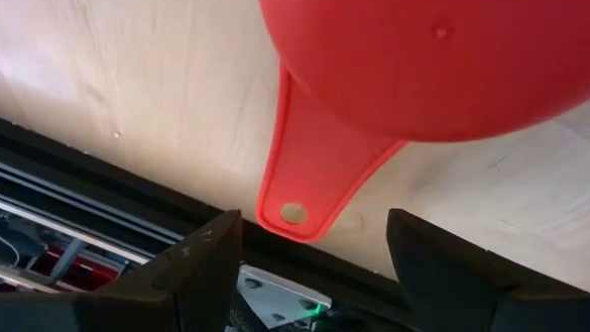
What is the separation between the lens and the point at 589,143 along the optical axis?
9.0cm

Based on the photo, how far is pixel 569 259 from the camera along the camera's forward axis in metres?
0.133

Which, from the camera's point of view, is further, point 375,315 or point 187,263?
point 375,315

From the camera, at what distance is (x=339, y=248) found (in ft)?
0.571

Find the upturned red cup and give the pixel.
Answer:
(438,57)

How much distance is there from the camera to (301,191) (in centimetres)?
12.2

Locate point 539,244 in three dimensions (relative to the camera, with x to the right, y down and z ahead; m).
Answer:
(0.098, 0.031, 0.131)

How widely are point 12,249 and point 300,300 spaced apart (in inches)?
117.34

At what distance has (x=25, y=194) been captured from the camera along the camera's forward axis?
16.2 cm

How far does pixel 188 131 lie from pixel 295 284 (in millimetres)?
90

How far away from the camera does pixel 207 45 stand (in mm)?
98

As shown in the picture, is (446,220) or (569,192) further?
(446,220)

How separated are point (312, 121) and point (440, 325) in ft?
0.203

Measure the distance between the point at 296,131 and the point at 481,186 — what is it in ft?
0.223

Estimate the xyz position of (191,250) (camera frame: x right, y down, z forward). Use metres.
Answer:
(-0.024, 0.019, 0.074)

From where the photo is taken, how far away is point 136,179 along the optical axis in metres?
0.168

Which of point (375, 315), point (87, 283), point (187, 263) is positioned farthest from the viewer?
point (87, 283)

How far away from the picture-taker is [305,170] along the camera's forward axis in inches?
4.48
